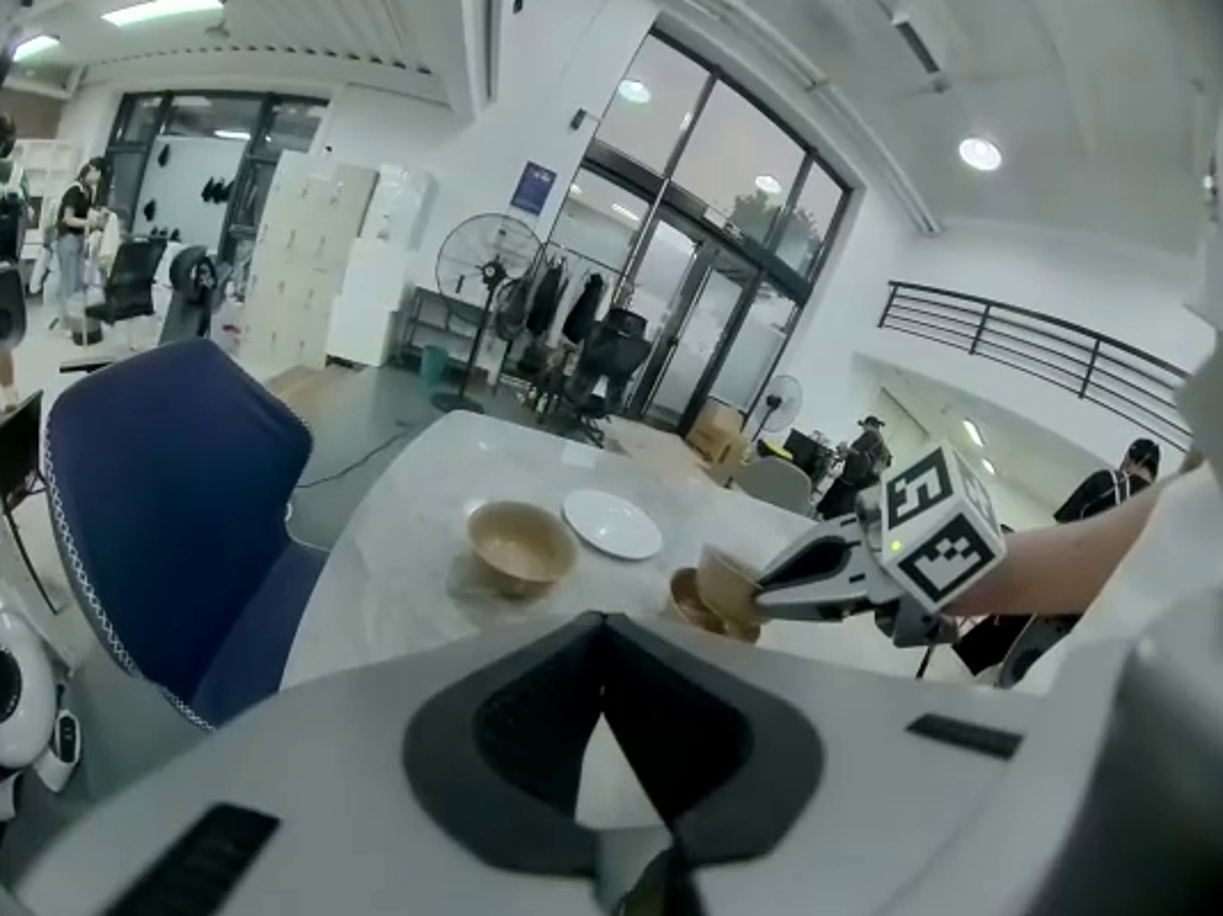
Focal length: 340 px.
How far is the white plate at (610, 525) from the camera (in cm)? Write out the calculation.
Physical size ≈ 15.7 cm
Edge pixels: (564, 502), (661, 550)
Apparent size = √((661 - 564)² + (550 - 502)²) = 108 px
Depth = focal length × physical size / apparent size = 340 × 15.7 / 108 = 49.4 cm
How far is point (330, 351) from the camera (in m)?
2.442
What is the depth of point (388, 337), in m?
2.602
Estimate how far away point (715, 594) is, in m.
0.300
